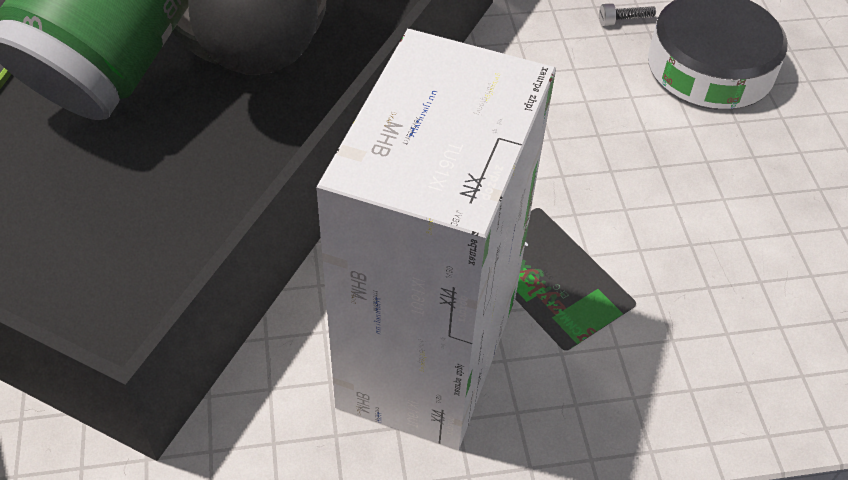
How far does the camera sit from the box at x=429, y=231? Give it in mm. That's 369 mm.
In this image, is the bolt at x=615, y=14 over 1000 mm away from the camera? No.
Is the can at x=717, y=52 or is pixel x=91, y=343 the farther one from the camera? Probably the can at x=717, y=52.
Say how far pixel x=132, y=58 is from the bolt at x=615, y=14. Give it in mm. About 327 mm apart.
